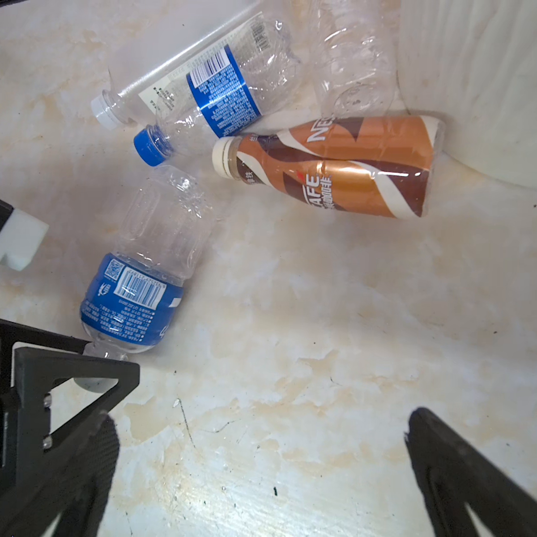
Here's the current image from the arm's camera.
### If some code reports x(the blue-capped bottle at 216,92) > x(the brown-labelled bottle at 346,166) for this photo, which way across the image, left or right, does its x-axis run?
left

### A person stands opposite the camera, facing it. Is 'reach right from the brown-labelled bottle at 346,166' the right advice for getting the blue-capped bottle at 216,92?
yes

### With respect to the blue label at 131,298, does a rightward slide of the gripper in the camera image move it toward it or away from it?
away from it

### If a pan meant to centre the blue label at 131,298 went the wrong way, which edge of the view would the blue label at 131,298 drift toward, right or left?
left

